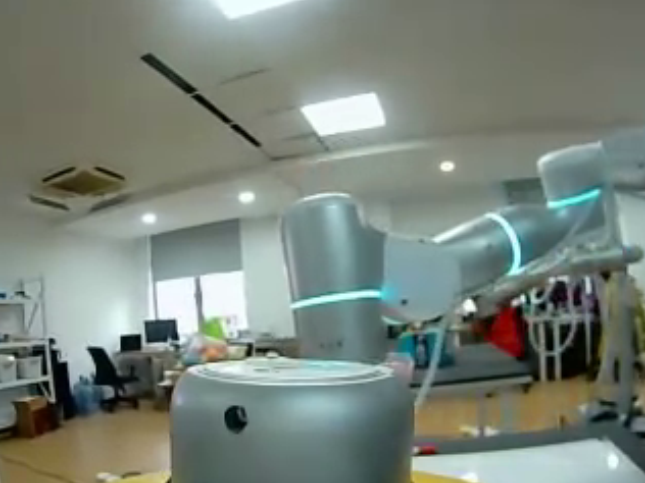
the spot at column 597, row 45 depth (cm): 238
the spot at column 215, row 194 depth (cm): 480
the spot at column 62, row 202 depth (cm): 432
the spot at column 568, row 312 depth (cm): 441
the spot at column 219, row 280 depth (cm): 554
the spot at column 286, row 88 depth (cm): 297
